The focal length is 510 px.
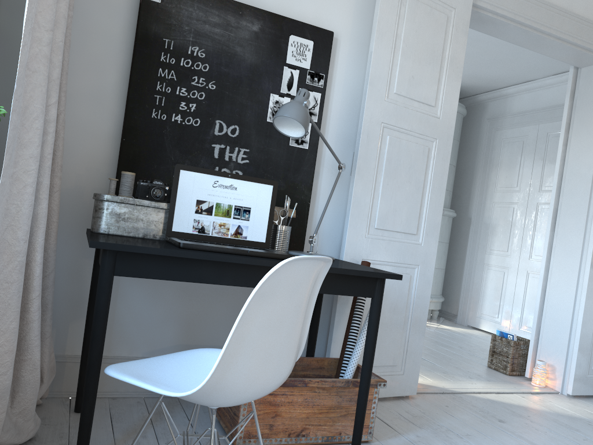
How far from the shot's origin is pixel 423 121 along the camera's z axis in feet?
9.25

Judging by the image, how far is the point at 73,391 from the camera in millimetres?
2297

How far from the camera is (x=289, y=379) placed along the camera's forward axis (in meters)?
2.05

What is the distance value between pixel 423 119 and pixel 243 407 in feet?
5.85

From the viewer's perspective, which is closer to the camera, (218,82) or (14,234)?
(14,234)

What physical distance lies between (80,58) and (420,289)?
6.85 feet

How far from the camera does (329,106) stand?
8.92ft

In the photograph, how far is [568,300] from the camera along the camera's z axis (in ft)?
11.8

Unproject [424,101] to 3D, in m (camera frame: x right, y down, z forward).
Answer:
(0.70, -0.71, 2.81)

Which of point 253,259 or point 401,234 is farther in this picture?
point 401,234

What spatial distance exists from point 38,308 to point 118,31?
132 cm

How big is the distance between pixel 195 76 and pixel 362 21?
100 cm

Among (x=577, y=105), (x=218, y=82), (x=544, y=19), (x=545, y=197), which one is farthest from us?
(x=545, y=197)

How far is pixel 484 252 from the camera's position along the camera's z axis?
5.95m

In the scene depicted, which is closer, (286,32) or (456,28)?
(286,32)

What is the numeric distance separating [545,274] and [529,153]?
2212 millimetres

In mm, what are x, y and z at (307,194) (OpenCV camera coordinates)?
(55, -193, 2637)

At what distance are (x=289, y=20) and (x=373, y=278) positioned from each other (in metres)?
1.37

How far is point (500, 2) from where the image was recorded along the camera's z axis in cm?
307

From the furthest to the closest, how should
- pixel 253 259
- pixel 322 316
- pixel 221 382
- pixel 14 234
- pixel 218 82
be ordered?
pixel 322 316, pixel 218 82, pixel 253 259, pixel 14 234, pixel 221 382

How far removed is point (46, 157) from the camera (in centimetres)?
157

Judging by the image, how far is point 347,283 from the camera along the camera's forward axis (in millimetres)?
2001

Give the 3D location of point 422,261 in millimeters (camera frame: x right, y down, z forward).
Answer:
(713, 168, 2907)
